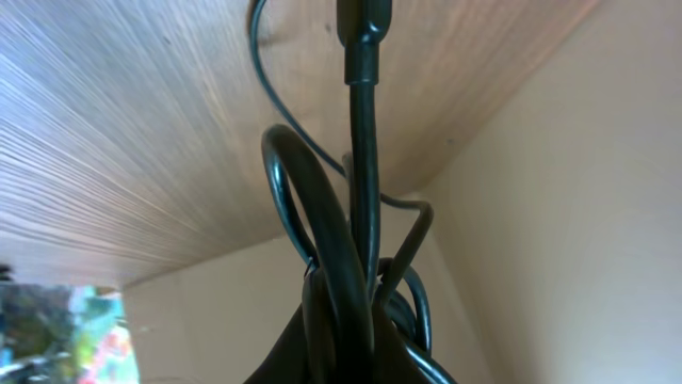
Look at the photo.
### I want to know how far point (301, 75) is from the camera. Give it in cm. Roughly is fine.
~29 centimetres.

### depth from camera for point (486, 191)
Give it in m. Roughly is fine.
~0.63 metres.

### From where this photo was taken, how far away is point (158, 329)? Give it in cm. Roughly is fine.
~81 centimetres.

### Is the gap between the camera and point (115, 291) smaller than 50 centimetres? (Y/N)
N.

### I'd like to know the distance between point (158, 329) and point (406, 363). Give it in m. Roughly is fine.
~0.91 metres.

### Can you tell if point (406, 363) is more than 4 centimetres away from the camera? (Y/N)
Y.

